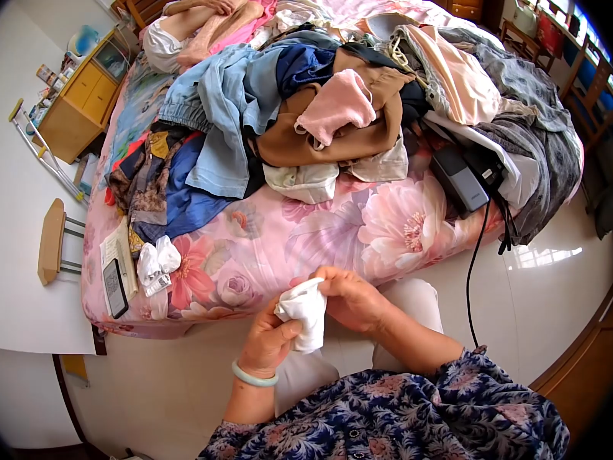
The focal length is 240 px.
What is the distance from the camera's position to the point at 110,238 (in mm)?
543

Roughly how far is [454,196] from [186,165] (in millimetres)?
551

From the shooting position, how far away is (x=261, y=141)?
1.433 feet

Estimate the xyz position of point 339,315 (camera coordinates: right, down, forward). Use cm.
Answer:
(5.1, 12.9, 34.0)

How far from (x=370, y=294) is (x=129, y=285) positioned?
21.70 inches

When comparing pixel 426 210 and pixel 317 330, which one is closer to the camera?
pixel 317 330

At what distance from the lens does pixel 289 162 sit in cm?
42.2

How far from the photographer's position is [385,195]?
0.400 m

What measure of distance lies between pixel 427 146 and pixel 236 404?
575 mm

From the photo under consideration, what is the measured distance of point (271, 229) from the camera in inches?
16.97

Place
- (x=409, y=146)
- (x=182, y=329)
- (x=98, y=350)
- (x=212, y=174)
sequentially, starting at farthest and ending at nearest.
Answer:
1. (x=98, y=350)
2. (x=182, y=329)
3. (x=212, y=174)
4. (x=409, y=146)

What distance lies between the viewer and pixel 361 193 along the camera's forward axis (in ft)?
1.339

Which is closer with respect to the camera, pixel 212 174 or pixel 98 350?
pixel 212 174

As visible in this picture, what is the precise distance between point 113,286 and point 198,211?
347 mm

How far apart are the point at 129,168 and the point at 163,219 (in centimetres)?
22.4

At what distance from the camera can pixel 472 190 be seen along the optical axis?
0.333 m

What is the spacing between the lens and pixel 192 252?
17.81 inches

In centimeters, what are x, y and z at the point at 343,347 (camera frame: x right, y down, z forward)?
(15.0, 45.3, 82.3)

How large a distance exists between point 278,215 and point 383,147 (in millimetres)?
222

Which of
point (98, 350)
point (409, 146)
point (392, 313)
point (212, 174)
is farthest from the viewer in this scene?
point (98, 350)

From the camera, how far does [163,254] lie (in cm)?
43.0

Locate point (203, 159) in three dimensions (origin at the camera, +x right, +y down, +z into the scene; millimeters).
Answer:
(-216, -150, 448)

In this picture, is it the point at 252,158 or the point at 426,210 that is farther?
the point at 252,158
